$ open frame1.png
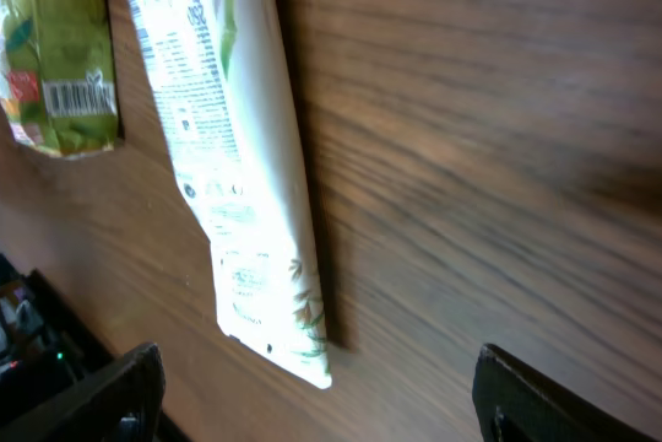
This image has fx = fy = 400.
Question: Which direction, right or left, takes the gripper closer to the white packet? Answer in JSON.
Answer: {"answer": "left"}

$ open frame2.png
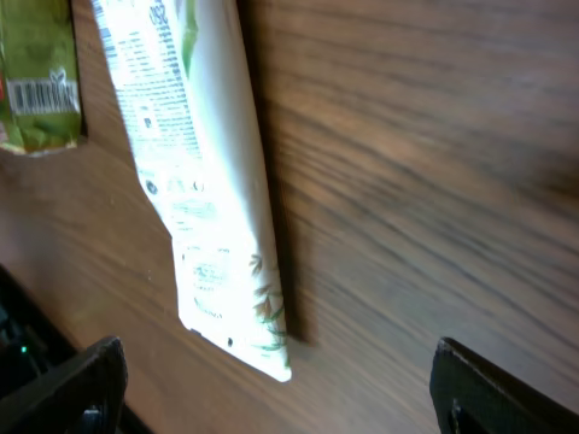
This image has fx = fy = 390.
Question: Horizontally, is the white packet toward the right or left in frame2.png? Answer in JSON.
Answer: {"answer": "left"}

